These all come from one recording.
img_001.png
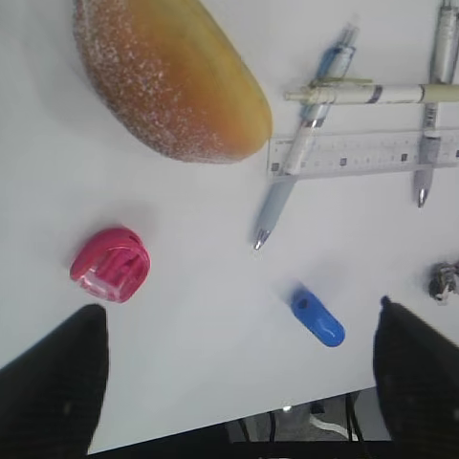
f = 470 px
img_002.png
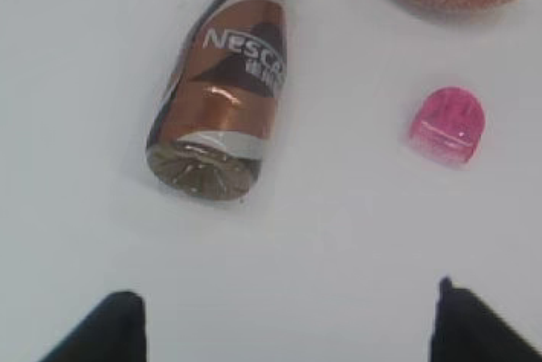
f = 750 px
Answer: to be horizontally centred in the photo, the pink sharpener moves left.
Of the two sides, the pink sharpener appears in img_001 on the left.
